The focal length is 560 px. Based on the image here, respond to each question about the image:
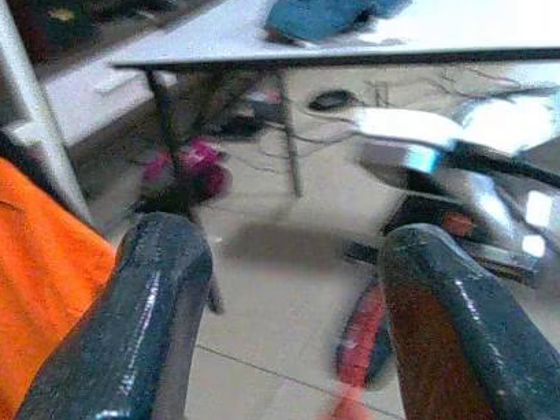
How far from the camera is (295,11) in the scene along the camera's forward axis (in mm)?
957

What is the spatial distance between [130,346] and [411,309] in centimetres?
4.6

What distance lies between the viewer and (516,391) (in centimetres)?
6.4

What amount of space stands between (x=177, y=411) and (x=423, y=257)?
0.145 feet

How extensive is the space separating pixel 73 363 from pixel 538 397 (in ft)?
0.172

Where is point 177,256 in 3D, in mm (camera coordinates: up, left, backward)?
(-7, 15, -81)

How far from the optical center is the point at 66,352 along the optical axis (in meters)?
0.065

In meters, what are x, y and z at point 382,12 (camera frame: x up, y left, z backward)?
(0.334, -0.173, -0.938)

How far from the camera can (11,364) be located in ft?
2.454

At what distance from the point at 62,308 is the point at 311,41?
0.585m

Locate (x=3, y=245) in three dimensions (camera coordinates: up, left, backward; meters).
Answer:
(-0.045, 0.347, -0.674)

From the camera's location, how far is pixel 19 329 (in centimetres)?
72.5

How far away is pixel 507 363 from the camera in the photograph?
6.6cm

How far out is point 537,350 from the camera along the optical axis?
6.9cm

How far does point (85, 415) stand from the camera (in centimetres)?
5.7

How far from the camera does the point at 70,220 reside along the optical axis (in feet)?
2.276
